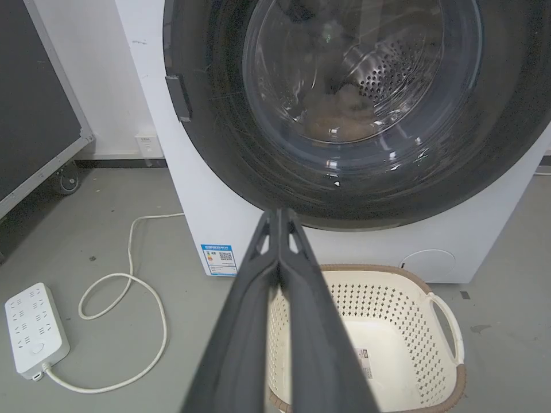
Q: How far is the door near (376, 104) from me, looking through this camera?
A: 41.7 cm.
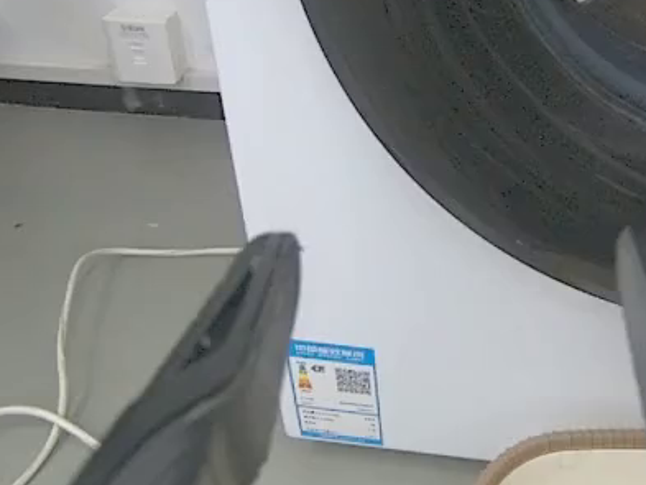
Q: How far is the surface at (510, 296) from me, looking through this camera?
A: 51.3 cm.
